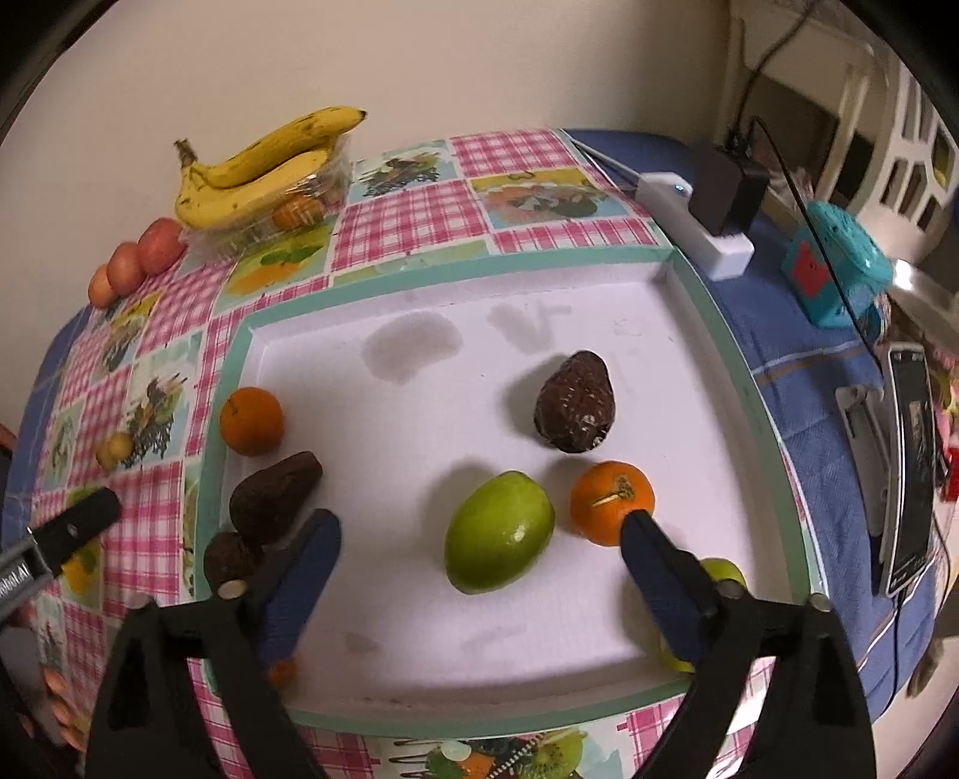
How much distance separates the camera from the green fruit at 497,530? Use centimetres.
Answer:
12.9 centimetres, roughly.
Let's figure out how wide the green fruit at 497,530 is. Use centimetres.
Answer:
About 3.6 centimetres across.
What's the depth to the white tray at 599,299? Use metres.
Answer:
Approximately 0.215 metres.
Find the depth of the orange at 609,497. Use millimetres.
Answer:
Around 132 millimetres.
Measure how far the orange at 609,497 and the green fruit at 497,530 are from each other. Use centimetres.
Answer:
About 4.4 centimetres, straight-line.
